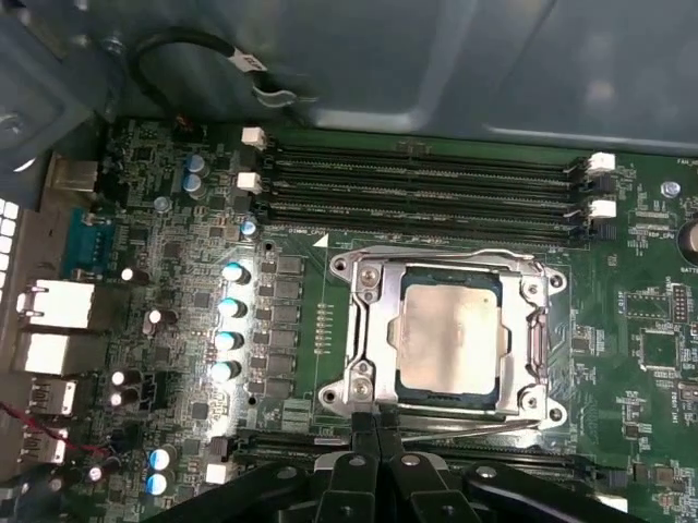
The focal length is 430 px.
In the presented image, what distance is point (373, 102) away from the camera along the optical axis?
18.4 centimetres

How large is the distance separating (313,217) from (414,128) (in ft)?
0.20

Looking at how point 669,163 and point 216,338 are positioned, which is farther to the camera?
point 669,163

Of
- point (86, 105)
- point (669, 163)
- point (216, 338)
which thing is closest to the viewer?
point (86, 105)

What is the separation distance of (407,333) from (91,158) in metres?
0.16

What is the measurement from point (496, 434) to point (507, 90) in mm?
136

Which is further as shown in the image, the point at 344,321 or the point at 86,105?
the point at 344,321

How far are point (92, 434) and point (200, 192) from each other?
11.0cm

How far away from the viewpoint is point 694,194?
7.63 inches

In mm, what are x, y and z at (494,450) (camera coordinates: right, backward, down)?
(60, -175, 75)

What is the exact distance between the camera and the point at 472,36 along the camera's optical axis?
0.14 metres

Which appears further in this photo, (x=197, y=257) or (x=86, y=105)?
(x=197, y=257)

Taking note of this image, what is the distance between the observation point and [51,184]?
0.551 feet

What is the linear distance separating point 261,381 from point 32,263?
0.10 meters

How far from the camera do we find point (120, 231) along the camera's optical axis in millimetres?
191

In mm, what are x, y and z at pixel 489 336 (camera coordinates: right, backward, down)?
(58, -176, 28)

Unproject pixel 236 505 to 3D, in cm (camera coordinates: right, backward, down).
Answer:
(-2.3, -9.0, 5.0)

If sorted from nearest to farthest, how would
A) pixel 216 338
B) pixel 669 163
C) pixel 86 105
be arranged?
pixel 86 105, pixel 216 338, pixel 669 163

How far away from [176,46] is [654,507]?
25.5 centimetres

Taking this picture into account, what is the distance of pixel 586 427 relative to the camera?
0.18m

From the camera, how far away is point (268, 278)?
187mm

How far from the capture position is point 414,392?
17.6cm

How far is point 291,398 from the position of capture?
0.590ft
